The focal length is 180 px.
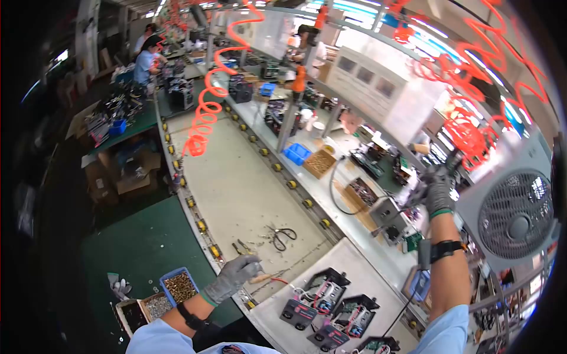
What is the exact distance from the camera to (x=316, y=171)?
1.081 m

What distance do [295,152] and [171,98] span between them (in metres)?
1.230

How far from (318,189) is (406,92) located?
71.1cm

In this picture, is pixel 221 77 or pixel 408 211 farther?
pixel 221 77

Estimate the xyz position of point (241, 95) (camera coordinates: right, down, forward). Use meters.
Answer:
(-0.395, -0.662, 1.327)

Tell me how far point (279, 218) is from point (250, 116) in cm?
82.5

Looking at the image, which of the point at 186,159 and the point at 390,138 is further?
the point at 186,159

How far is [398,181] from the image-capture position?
127.9cm

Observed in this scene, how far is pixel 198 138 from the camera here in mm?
609

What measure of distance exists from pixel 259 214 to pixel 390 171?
109.6cm

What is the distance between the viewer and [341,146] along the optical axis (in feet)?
4.549

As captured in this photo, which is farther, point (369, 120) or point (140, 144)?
point (140, 144)

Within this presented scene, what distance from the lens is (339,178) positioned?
1151mm

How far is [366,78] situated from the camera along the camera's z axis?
1.728 ft

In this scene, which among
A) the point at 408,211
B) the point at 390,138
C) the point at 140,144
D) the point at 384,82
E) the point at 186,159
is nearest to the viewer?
the point at 384,82

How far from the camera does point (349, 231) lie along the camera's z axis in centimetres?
88.5

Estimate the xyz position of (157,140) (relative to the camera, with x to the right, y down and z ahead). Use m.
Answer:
(-1.485, -0.420, 1.605)

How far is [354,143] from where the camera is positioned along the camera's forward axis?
5.085 ft

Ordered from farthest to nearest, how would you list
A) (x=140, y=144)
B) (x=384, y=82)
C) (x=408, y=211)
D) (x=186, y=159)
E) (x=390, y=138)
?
(x=140, y=144), (x=408, y=211), (x=186, y=159), (x=390, y=138), (x=384, y=82)

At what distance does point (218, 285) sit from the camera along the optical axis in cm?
33.4

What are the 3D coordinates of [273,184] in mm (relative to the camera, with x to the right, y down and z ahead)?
(-96, 38, 1052)

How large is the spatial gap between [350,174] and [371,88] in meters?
0.733

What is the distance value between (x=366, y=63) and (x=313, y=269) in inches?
33.48
